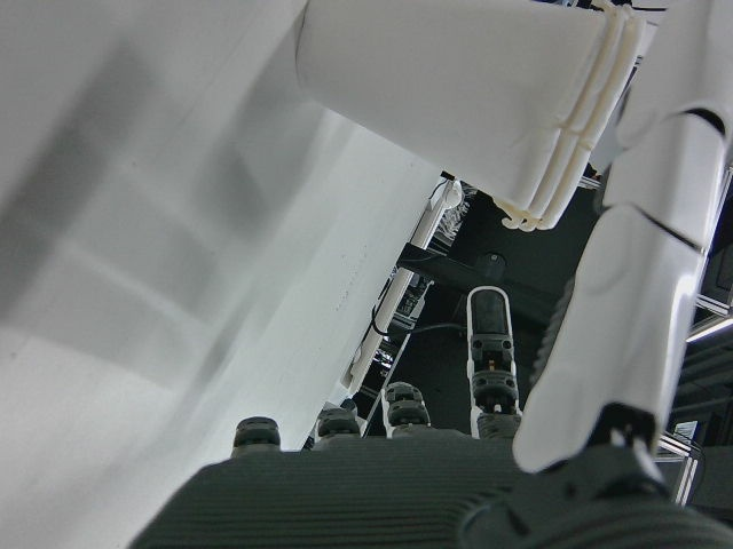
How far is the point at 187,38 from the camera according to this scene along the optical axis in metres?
0.148

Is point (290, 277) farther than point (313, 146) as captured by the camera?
Yes

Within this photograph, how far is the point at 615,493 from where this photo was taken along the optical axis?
0.250 ft

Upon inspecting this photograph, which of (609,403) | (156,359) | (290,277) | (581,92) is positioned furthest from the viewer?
(290,277)

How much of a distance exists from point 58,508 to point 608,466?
0.182 meters

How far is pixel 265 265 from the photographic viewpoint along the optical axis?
0.255m

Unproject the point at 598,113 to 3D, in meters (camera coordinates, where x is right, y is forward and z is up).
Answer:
(0.072, 0.165, 0.051)

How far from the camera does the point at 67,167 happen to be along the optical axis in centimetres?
13.1

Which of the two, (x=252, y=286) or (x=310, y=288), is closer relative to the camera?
(x=252, y=286)

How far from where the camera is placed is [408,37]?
17.6 cm

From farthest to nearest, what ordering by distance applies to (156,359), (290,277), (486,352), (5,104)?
1. (290,277)
2. (486,352)
3. (156,359)
4. (5,104)

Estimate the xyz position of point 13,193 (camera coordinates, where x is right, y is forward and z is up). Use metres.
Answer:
(-0.081, 0.120, 0.019)

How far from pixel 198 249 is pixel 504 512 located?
0.487ft

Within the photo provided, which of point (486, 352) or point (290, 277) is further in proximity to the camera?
point (290, 277)

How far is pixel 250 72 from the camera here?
179 mm

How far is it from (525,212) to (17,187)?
14.7 centimetres

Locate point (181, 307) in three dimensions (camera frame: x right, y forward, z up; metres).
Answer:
(-0.071, 0.201, -0.011)

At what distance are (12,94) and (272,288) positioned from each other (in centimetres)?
17.3

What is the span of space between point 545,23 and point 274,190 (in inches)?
4.87

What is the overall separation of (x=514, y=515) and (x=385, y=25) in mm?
155

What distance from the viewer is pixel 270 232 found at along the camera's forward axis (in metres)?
0.245

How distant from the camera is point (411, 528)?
0.274 ft

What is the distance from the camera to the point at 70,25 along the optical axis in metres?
0.115
